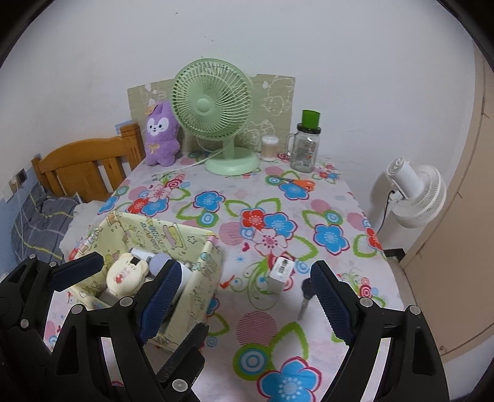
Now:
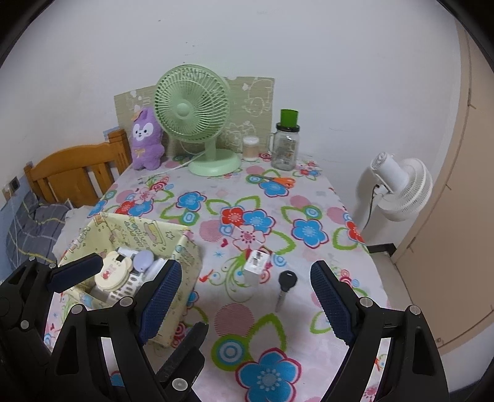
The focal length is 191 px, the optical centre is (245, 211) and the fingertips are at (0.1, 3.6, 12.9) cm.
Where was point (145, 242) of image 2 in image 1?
[163, 245]
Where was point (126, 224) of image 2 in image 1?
[142, 225]
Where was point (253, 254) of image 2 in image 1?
[278, 261]
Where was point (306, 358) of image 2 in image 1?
[327, 366]
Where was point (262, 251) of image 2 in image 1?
[286, 257]
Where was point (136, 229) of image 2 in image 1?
[154, 231]
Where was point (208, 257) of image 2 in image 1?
[229, 262]
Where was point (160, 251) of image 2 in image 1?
[179, 255]
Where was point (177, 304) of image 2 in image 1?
[200, 313]
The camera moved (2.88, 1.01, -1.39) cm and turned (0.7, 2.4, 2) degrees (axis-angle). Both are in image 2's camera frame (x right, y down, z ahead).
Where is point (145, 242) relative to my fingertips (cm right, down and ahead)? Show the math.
Same point in image 1: (163, 245)
Lens distortion: too large to triangulate
Depth ≈ 29.0 cm
Right of the camera ≈ -17.0 cm
Down from the camera ≈ 5.3 cm
From the fingertips = (right, down, depth) − fingertips = (-17.0, 5.3, 29.0) − (0.1, 3.6, 12.9) = (-17.1, 1.7, 16.1) cm
Between the fingers? no
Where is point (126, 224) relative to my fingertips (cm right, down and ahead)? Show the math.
Same point in image 1: (142, 225)
Lens distortion: too large to triangulate
Depth ≈ 27.3 cm
Right of the camera ≈ -19.8 cm
Down from the camera ≈ 2.1 cm
From the fingertips = (right, down, depth) − fingertips = (-19.8, 2.1, 27.3) − (0.1, 3.6, 12.9) = (-19.9, -1.5, 14.4) cm
Between the fingers? no
